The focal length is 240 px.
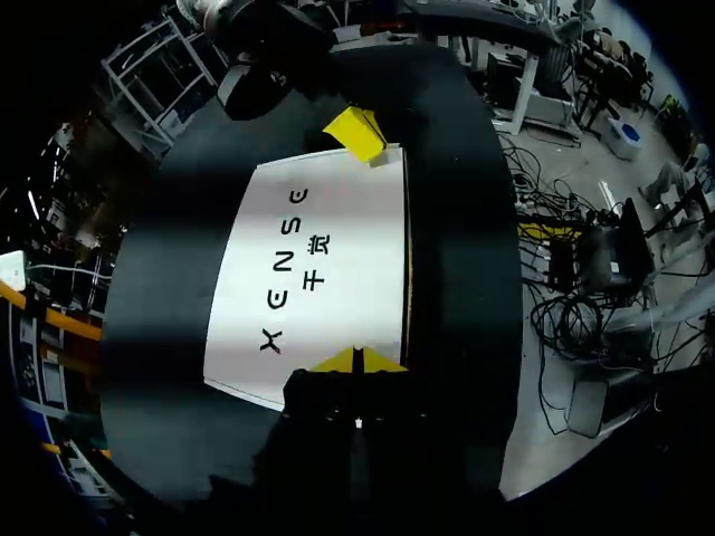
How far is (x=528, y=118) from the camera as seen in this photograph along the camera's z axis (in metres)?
1.035

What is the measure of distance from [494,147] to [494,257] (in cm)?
12.8

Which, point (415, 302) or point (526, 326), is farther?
point (526, 326)

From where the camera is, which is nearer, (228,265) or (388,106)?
(228,265)

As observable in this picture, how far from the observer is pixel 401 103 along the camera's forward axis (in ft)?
0.823

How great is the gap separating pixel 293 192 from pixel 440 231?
11.8 centimetres

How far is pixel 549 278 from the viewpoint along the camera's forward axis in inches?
27.58

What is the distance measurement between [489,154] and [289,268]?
0.708ft

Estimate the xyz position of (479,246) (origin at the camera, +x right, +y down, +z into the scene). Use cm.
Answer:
(9.3, -1.2, 16.6)

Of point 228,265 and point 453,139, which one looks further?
point 453,139

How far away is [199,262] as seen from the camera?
0.737 feet

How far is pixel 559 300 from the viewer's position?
0.654 m

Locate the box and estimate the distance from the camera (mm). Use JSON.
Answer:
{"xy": [318, 269], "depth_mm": 142}

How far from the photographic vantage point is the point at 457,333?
0.148 metres

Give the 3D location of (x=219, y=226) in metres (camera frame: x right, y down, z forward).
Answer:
(-0.161, -0.042, 0.236)

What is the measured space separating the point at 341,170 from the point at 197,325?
0.207m

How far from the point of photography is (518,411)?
0.571 m

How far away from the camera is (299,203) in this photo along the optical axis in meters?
0.164
